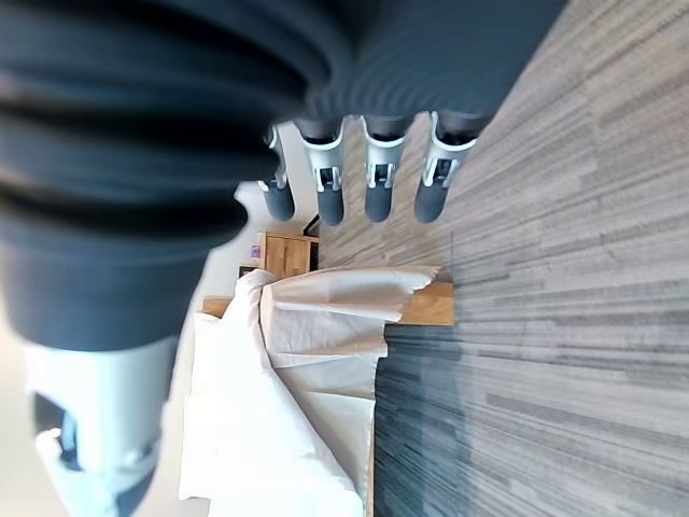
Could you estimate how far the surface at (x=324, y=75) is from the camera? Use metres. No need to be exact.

I'd say 0.07 m.

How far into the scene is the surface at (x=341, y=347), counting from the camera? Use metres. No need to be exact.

About 0.87 m from the camera.

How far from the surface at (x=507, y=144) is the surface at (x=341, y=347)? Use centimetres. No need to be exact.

Looks like 68 cm.

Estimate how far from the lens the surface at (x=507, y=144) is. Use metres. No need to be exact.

0.89 m.

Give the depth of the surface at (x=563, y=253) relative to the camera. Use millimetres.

Around 720 mm.

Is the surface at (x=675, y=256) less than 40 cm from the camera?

No

